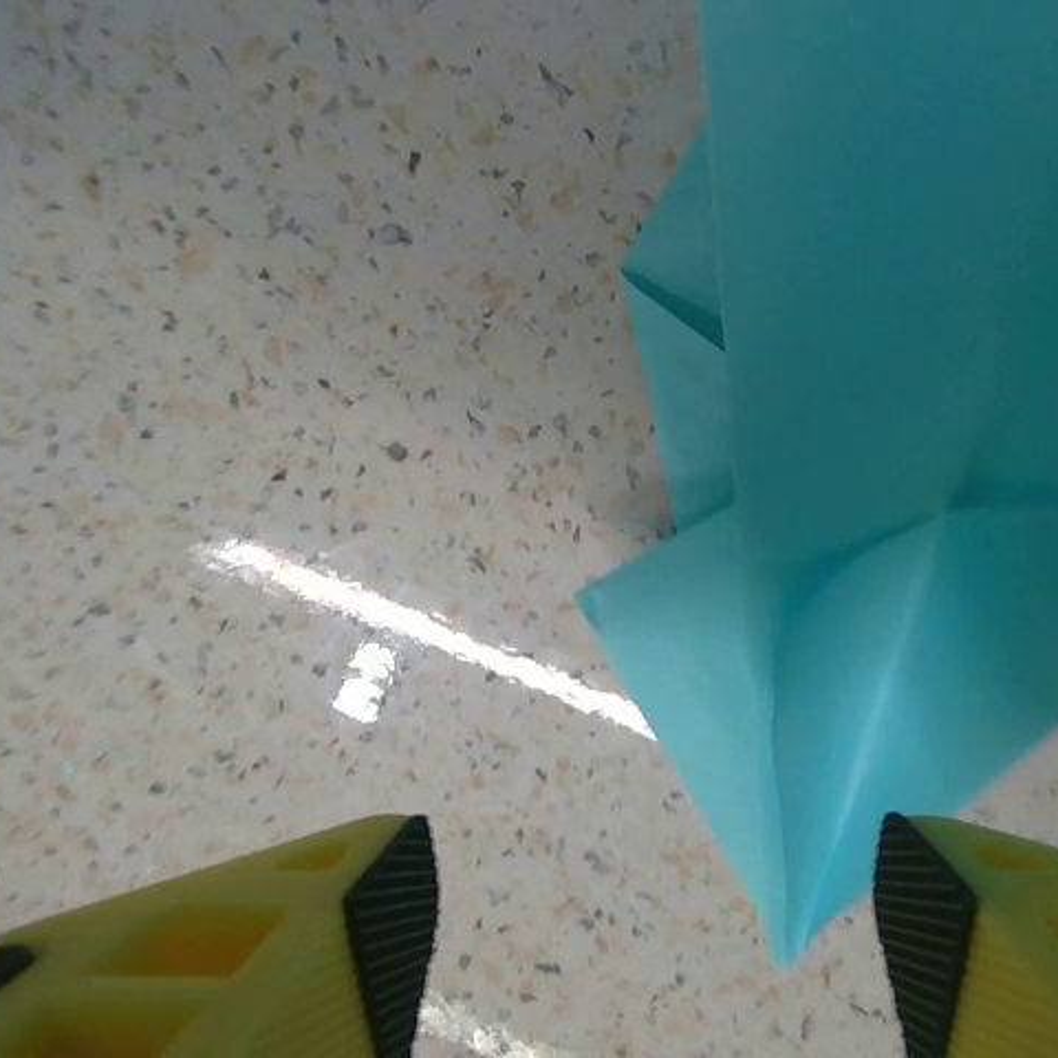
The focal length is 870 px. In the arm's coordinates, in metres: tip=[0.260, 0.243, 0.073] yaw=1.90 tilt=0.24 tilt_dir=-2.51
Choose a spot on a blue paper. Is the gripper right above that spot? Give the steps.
Blue paper: pixel (981, 274)
Spot straight below the gripper: (678, 675)
Offset right in the picture ~ 0.045 m
Offset up in the picture ~ 0.063 m
Picture right, in the arm's axes = (cos(yaw), sin(yaw)) = (cos(1.90), sin(1.90)) = (-0.323, 0.946)
Picture up, in the arm's axes = (-sin(yaw), cos(yaw)) = (-0.946, -0.323)
Move = offset right * picture right + offset up * picture up = 0.045 * (-0.323, 0.946) + 0.063 * (-0.946, -0.323) = (-0.074, 0.022) m
Goal = tip + move = (0.260, 0.243) + (-0.074, 0.022) = (0.186, 0.265) m
Length of the move = sqrt((-0.074)**2 + 0.022**2) = 0.077 m
Lined up (within 0.02 m)? 0.077 >= 0.02, so no
